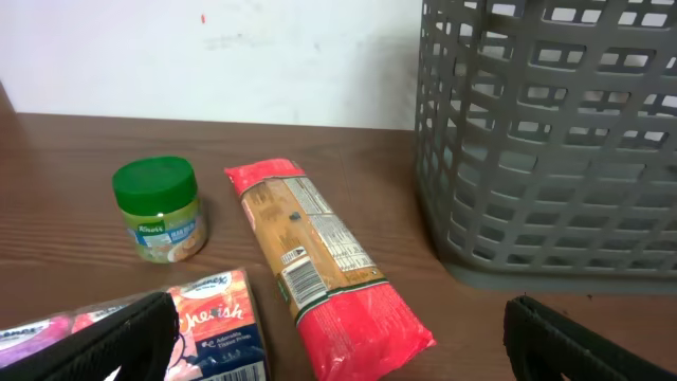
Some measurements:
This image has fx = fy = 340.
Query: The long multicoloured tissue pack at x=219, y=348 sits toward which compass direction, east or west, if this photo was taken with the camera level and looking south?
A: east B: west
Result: A
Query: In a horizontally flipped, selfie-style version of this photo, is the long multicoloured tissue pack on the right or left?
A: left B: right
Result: B
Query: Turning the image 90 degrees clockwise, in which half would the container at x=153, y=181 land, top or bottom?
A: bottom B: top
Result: B
